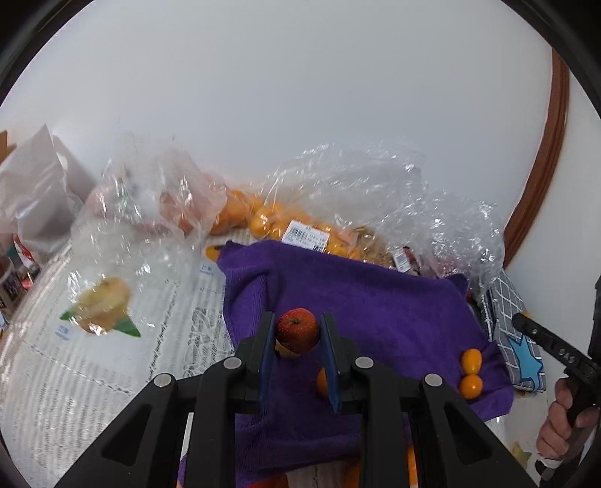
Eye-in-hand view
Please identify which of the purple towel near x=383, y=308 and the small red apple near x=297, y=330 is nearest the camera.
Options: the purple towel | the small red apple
the small red apple
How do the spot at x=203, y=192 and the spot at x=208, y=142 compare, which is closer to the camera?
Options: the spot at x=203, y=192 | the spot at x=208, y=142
the spot at x=203, y=192
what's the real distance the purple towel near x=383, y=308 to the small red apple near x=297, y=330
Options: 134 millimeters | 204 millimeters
204 millimeters
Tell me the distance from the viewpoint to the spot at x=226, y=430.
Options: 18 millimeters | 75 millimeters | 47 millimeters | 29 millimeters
47 millimeters
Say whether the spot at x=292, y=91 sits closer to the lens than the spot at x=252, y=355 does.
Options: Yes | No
No
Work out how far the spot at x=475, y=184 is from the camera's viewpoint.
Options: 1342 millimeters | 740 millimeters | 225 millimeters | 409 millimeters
409 millimeters
